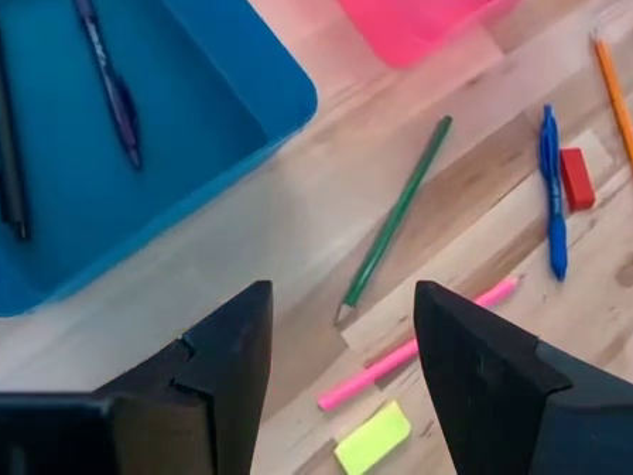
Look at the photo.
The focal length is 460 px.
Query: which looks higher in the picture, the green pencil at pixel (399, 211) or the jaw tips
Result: The green pencil at pixel (399, 211)
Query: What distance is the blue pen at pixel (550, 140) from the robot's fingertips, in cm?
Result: 32.1 centimeters
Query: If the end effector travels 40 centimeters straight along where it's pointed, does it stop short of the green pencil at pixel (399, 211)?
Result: No
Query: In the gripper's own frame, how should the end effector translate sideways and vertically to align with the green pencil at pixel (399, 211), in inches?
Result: Right 2.0 inches and down 1.7 inches
